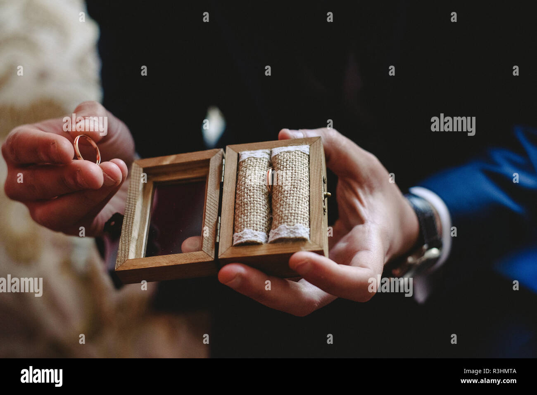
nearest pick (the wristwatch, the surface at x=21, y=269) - The wristwatch
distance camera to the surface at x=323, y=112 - 314 mm
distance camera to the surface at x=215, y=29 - 304 mm
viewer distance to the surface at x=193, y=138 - 323 mm
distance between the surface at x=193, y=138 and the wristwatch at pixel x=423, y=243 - 185 mm
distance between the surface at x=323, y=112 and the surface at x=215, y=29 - 97 mm
